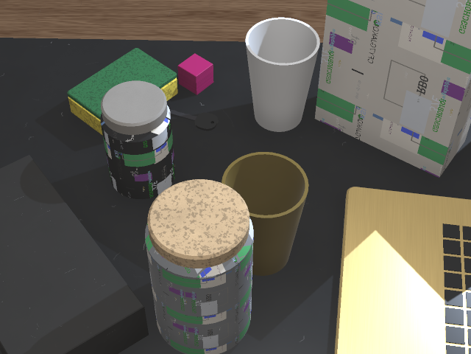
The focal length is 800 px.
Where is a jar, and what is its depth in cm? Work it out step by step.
Location: (137, 139)
Edges: (131, 81), (143, 198)
Size in the image = √((143 - 131)² + (198 - 81)²) = 118 px
Actual size ≈ 11.8 cm
Depth = focal length · actual size / size in the image = 800 · 11.8 / 118 = 80.0 cm
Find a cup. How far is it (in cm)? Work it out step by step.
Location: (277, 80)
Edges: (282, 18), (282, 131)
Size in the image = 131 - 18 = 113 px
Actual size ≈ 12.1 cm
Depth = focal length · actual size / size in the image = 800 · 12.1 / 113 = 85.7 cm
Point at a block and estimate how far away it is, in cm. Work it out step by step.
Location: (196, 74)
Edges: (180, 64), (211, 83)
Size in the image = √((211 - 180)² + (83 - 64)²) = 36 px
Actual size ≈ 4.3 cm
Depth = focal length · actual size / size in the image = 800 · 4.3 / 36 = 95.6 cm
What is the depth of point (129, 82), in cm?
76.2
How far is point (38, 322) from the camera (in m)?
0.66
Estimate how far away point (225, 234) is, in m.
0.60
